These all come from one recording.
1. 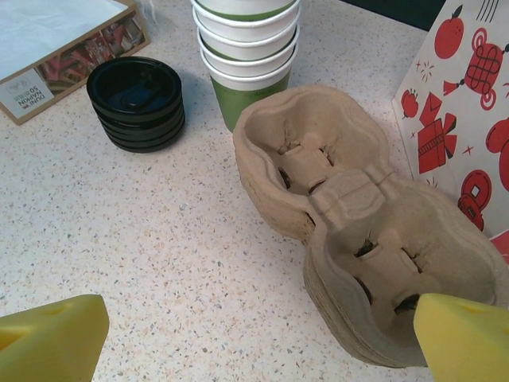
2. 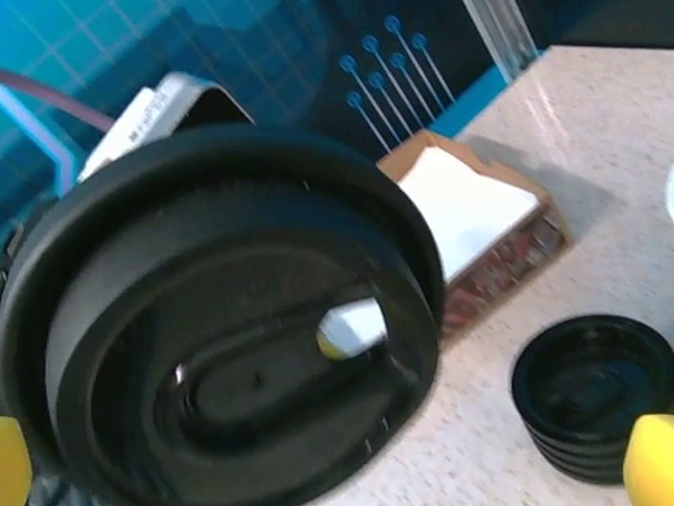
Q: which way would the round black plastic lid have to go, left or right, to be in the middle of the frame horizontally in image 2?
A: Left.
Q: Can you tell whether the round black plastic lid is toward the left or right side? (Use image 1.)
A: Left.
